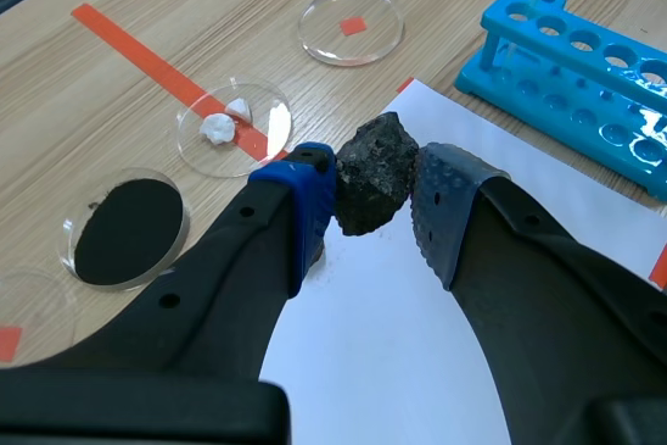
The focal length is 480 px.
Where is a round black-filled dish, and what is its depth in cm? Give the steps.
Position in the image: (128, 226)
Edges: (73, 273), (176, 188)
Size in pixels = sqrt((176 - 73)**2 + (273 - 188)**2) = 134 px
Actual size ~ 8.6 cm
Depth = focal length * actual size / size in pixels = 480 * 8.6 / 134 = 30.8 cm
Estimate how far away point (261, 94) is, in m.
0.385
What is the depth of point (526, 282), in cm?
9.4
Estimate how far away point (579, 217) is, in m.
0.305
